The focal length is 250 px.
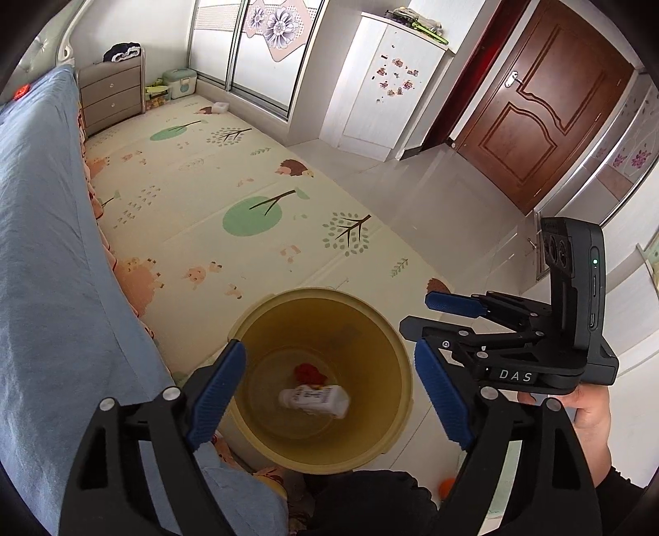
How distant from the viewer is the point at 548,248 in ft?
3.596

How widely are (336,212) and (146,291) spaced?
0.692 metres

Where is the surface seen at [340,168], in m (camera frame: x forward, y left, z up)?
(1.115, -0.045, 0.500)

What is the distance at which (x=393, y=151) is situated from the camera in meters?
1.274

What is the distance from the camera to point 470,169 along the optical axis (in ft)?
5.859

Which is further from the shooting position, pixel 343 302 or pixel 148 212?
pixel 148 212

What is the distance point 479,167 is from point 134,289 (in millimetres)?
2483

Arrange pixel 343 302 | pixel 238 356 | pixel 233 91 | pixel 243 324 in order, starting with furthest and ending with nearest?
pixel 233 91 > pixel 343 302 > pixel 243 324 > pixel 238 356

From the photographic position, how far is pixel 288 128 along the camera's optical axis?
3.328ft

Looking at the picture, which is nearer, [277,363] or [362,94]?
[277,363]

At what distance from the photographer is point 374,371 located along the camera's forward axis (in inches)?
18.44

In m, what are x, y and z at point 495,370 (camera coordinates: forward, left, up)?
(0.111, -0.091, -0.052)

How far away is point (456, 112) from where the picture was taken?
5.041ft

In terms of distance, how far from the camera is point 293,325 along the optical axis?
0.494m

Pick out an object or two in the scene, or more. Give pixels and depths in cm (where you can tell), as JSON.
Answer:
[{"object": "yellow bin", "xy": [406, 363], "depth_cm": 38.3}, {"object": "bed", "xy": [45, 247]}, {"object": "white wrapper", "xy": [314, 402]}, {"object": "red scrap", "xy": [307, 373], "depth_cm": 55.8}]

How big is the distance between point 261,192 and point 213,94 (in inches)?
38.98

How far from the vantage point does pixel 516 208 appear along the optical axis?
69.89 inches

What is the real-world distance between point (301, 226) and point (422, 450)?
0.795 meters
